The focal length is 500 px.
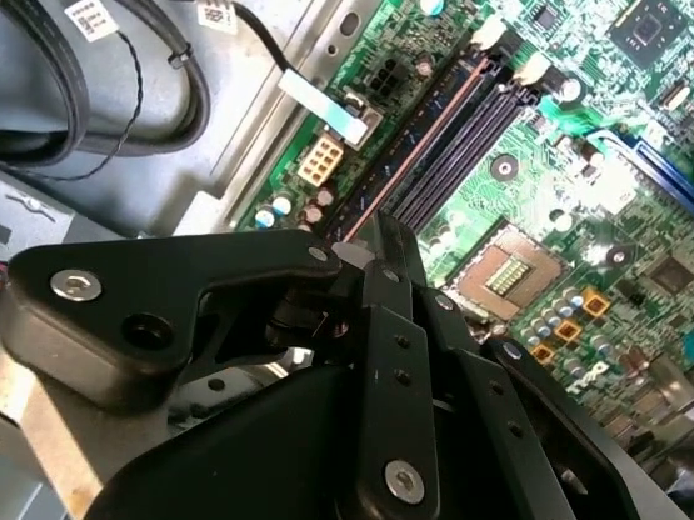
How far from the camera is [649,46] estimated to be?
0.184 meters

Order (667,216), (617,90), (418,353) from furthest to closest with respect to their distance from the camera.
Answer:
(667,216)
(617,90)
(418,353)

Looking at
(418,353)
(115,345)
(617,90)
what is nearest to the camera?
(115,345)

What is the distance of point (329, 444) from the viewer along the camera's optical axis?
7.3 centimetres

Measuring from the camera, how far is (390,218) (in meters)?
0.156

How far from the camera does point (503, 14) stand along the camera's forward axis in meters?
0.180

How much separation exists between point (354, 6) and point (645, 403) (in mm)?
255

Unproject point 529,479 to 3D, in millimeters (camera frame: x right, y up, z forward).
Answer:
(26, -32, 70)

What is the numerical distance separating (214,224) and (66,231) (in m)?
0.066

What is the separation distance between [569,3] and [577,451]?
0.529 ft

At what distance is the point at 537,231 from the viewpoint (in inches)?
8.81

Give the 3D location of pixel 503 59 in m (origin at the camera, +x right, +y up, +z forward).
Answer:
(0.055, 0.071, 0.171)

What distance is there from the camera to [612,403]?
10.89 inches

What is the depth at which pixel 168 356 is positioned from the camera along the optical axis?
0.067m

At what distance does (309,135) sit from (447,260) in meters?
0.086

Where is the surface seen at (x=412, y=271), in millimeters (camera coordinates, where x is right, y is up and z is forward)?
(17, -3, 132)

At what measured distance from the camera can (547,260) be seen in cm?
22.9

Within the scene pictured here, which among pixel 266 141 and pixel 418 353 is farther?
pixel 266 141

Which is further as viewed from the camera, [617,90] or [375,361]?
[617,90]

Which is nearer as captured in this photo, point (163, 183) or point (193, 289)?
point (193, 289)

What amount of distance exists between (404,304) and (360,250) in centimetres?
2.8

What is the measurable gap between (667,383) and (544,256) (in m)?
0.102

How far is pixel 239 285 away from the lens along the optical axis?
91 millimetres
